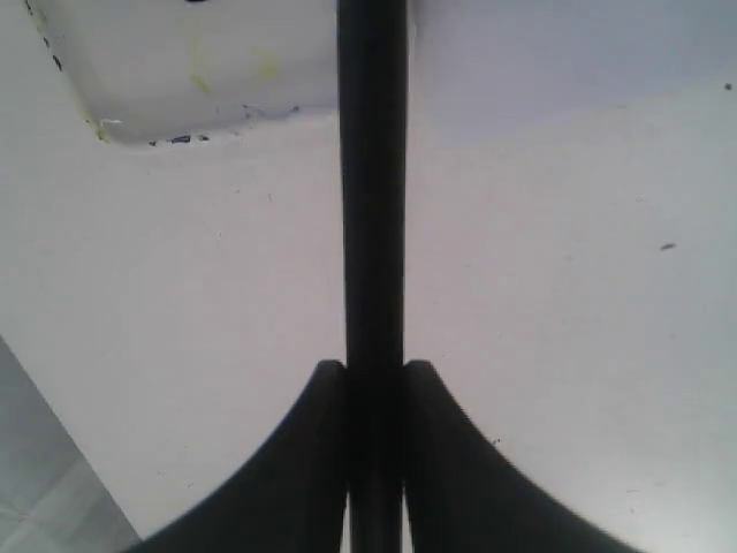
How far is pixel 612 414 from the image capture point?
265mm

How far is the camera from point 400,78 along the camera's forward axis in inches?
3.35

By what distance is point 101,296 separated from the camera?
41.4 cm

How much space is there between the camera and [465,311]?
271mm

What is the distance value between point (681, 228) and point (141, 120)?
252 mm

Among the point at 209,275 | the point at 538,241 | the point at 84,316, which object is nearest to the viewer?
the point at 538,241

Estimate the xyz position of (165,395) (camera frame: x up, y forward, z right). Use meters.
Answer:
(-0.115, 0.454, -0.160)

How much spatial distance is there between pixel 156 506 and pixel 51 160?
39.6 cm

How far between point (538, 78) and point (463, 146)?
0.128ft

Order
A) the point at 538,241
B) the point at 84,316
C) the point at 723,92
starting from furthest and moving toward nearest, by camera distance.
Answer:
the point at 84,316 → the point at 538,241 → the point at 723,92

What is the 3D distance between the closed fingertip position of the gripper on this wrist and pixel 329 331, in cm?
20.5

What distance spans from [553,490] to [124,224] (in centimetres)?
29.4

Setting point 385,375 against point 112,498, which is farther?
point 112,498

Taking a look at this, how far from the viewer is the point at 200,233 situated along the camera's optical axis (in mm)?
328

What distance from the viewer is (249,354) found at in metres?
0.371

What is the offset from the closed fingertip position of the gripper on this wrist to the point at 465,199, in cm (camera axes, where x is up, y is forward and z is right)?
(5.3, 12.0, 4.0)

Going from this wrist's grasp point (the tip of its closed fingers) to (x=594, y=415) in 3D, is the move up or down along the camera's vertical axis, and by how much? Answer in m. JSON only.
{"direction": "down", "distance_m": 0.046}

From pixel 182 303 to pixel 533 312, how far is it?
0.230 metres

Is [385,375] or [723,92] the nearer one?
[385,375]

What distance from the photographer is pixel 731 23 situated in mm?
169

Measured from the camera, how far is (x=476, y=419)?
307mm

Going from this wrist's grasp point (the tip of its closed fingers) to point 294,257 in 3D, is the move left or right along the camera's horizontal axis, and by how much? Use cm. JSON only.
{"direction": "left", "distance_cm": 4.1}

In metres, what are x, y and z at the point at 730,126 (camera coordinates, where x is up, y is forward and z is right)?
(0.040, 0.183, 0.116)

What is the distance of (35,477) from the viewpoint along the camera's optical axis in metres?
0.613

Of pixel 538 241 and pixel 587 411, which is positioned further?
pixel 587 411

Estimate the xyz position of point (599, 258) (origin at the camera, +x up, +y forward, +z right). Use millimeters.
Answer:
(-3, 227, 93)

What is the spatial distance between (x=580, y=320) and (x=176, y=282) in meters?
0.245
